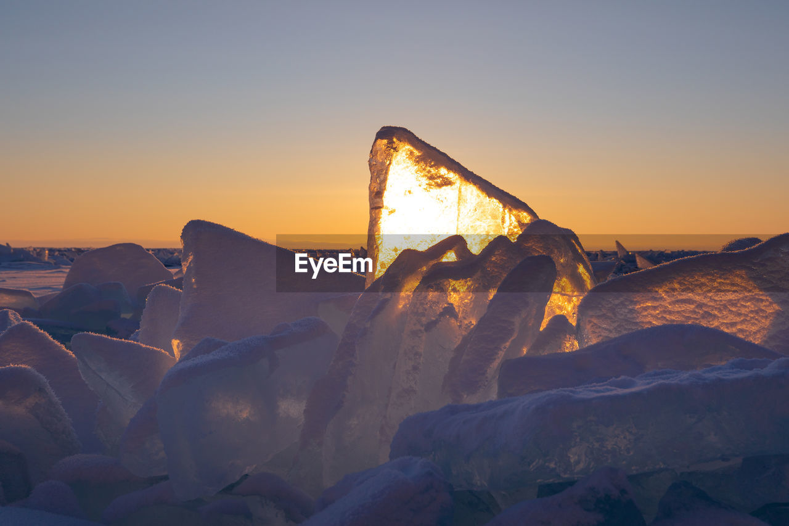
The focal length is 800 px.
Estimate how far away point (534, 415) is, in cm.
199.8
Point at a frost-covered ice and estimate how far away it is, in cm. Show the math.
Position in the image: (628, 357)
Endpoints: (500, 377), (777, 353)
Apparent size = sqrt((777 - 500)^2 + (377 - 353)^2) = 278 px
Actual size: about 85.3 cm
Depth = focal length * actual size / apparent size = 800 * 85.3 / 278 = 245.5 cm
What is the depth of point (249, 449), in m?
2.568
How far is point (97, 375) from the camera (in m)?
2.866
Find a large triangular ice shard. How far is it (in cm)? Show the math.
Position in the image: (430, 200)
Endpoints: (370, 186), (535, 218)
Apparent size = sqrt((535 - 370)^2 + (218 - 186)^2) = 168 px
Actual size: about 77.5 cm
Depth = focal length * actual size / apparent size = 800 * 77.5 / 168 = 369.0 cm
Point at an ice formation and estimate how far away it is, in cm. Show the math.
Position in the image: (423, 343)
Endpoints: (300, 455), (553, 225)
Apparent size = sqrt((553 - 300)^2 + (455 - 225)^2) = 342 px
Actual size: about 118.0 cm
Depth = focal length * actual size / apparent size = 800 * 118.0 / 342 = 276.0 cm
